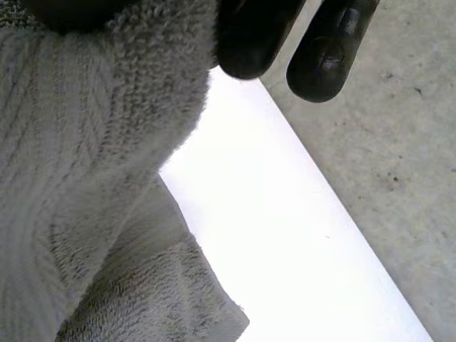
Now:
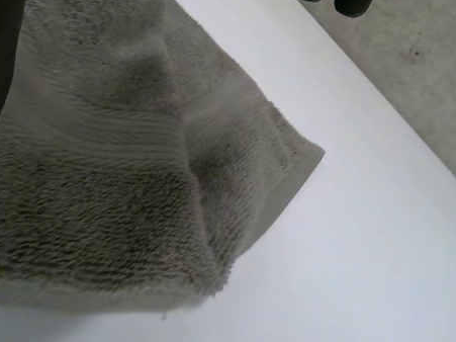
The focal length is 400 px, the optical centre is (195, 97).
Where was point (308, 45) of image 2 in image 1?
[272, 152]
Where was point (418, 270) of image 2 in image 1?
out of view
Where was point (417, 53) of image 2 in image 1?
[395, 178]
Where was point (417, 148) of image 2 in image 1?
[387, 296]
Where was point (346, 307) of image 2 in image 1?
out of view
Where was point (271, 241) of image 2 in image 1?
out of view
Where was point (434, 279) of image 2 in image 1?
out of view
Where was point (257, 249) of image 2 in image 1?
out of view
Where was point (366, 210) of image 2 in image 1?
out of view
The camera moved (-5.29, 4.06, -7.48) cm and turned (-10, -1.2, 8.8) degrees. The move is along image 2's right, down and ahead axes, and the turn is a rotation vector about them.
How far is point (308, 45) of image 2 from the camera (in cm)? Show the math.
In image 1: (272, 152)
Lens distortion: small
Without the rotation = (272, 152) rotated by (10, 1.2, -8.8) degrees = (282, 69)
Disparity in x = 282 - 308 = -26 px
Pixels from centre = 282 - 195 = 87 px
Depth = (focal length * move right - pixels from centre * move ahead) / disparity = (400 * (-5.29) - 87 * (-7.48)) / (-26) = (-2116 - (-650.76)) / (-26) = -1465.24 / (-26) = 56.4 cm
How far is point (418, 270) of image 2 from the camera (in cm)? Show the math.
In image 1: out of view, so can't triangulate
Estimated depth ≈ 35.5 cm
